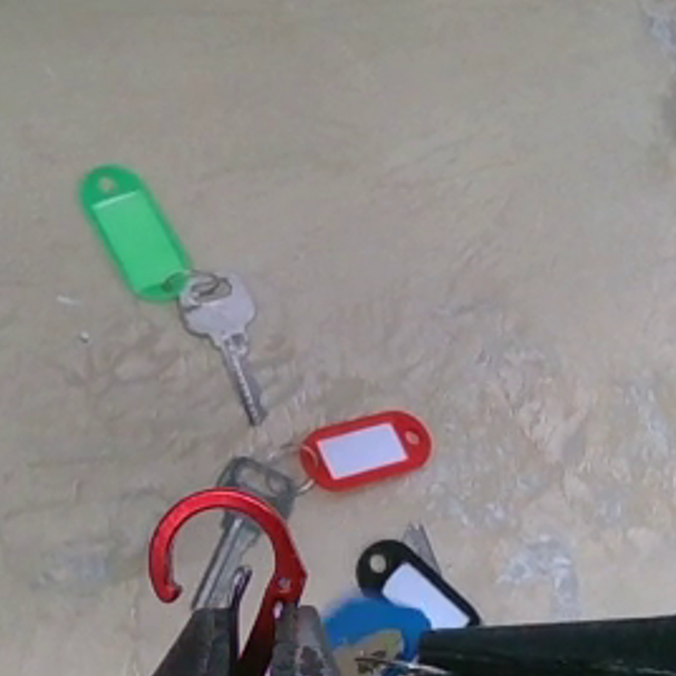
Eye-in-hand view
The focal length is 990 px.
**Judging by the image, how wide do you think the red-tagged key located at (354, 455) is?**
approximately 2.1 centimetres

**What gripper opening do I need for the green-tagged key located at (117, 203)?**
approximately 2.1 centimetres

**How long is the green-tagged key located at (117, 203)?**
approximately 4.9 centimetres

